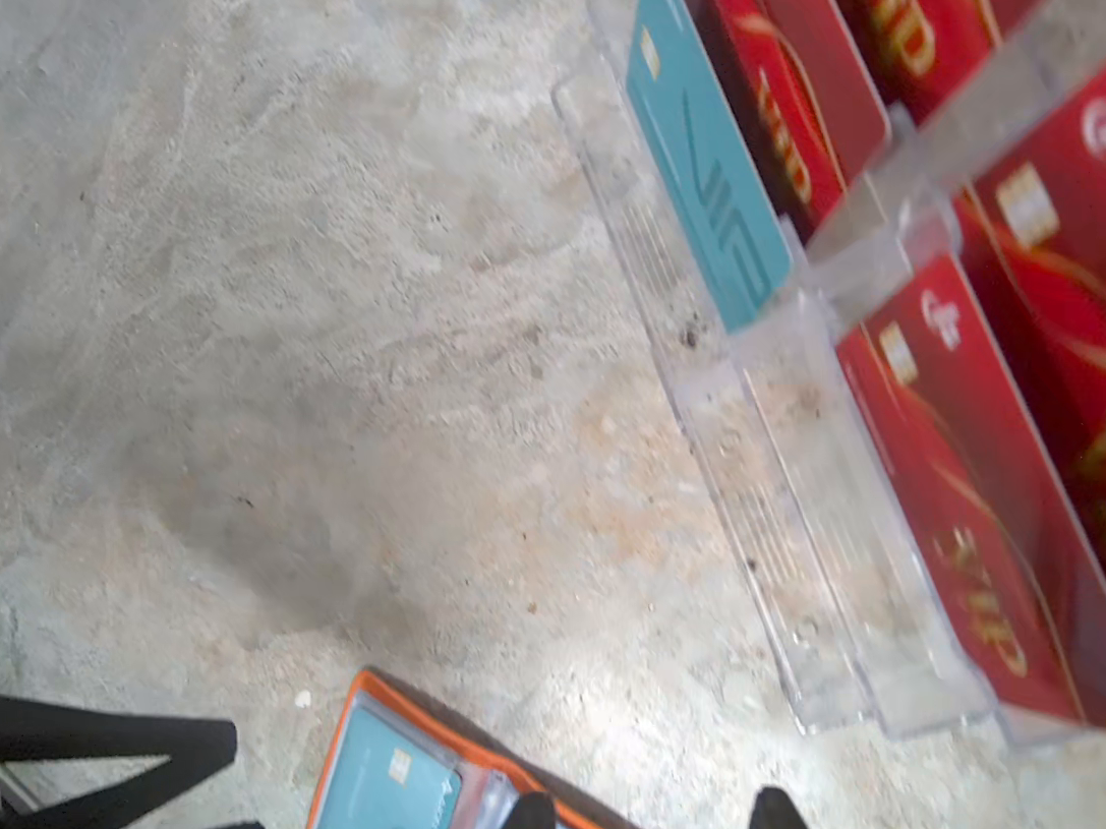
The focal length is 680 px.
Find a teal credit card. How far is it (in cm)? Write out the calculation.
Pixel: (677, 98)
Opposite edges: (638, 3), (764, 306)
Apparent size = sqrt((764 - 638)^2 + (306 - 3)^2) = 328 px
Real size ≈ 8.6 cm
Depth = focal length * real size / apparent size = 680 * 8.6 / 328 = 17.8 cm
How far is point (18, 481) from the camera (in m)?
0.358
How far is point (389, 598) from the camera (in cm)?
27.7
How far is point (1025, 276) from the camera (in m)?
0.124
